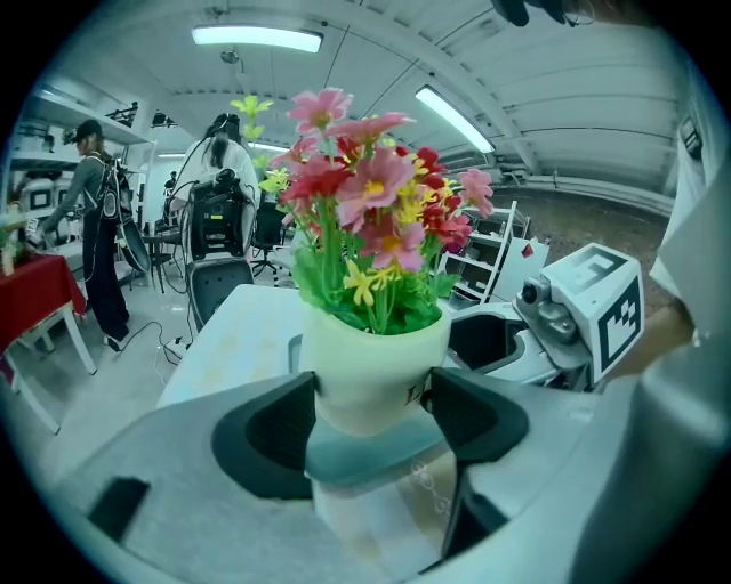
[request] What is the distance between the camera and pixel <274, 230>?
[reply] About 2.820 meters
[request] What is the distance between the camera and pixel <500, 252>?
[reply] About 1.995 meters
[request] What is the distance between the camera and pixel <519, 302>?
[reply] About 0.143 meters
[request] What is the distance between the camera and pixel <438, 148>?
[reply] About 2.569 meters
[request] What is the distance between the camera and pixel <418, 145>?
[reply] About 2.658 meters
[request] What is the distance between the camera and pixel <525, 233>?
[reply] About 2.087 meters
